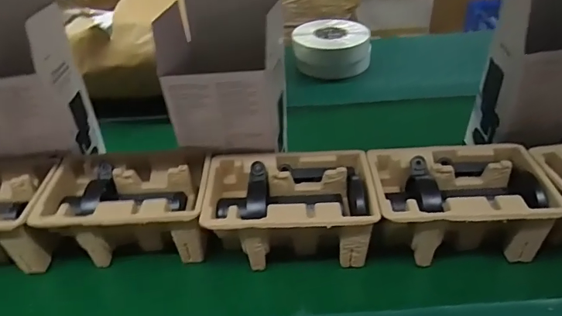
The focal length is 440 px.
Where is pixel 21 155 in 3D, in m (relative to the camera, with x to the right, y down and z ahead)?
(-0.402, -0.004, 0.682)

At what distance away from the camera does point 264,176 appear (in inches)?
24.44

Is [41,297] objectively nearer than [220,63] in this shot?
Yes

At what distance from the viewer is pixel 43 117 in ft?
2.137

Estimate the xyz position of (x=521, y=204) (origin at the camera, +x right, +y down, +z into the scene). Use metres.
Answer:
(0.292, 0.056, 0.535)

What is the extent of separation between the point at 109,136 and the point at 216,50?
0.530 meters

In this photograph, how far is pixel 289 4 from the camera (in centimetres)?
200.5

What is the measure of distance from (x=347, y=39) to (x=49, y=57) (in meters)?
0.621

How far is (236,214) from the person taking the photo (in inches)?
21.86

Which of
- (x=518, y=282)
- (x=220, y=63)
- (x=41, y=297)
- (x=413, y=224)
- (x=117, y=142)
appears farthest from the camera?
(x=117, y=142)

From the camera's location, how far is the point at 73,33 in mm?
873

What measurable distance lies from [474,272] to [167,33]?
0.540 meters

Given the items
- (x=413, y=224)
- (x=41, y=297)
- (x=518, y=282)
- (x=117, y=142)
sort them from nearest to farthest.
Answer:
(x=413, y=224)
(x=518, y=282)
(x=41, y=297)
(x=117, y=142)

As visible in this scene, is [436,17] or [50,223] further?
[436,17]

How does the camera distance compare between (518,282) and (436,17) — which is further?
(436,17)

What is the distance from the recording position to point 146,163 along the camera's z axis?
667mm

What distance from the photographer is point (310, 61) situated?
3.228 feet

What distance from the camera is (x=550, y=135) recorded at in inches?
26.91

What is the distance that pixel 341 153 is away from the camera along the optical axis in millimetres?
647

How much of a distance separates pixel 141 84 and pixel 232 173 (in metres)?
0.355

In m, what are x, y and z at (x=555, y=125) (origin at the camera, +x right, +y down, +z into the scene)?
(0.415, -0.050, 0.667)

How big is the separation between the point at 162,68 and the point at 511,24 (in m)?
0.489

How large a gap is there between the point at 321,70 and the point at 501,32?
42.4 centimetres
